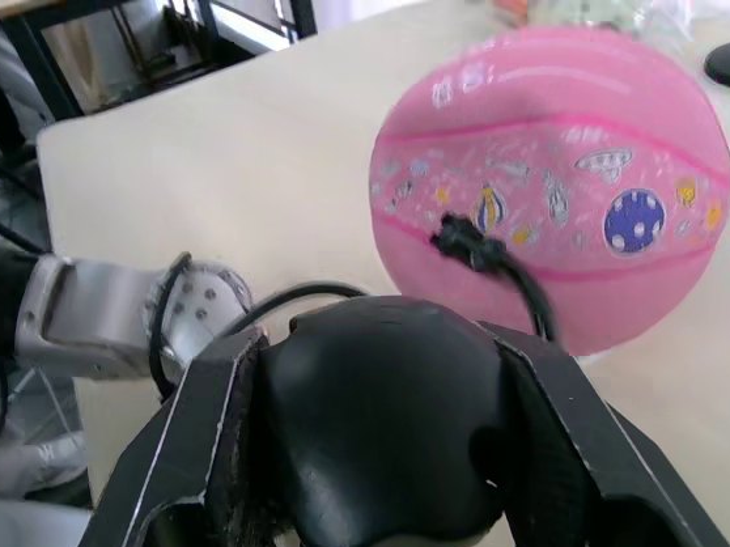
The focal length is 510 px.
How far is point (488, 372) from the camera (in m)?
0.08
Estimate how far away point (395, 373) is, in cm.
7.3
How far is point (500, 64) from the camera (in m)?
0.23
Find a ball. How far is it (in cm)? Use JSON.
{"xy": [572, 140], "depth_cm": 20.8}
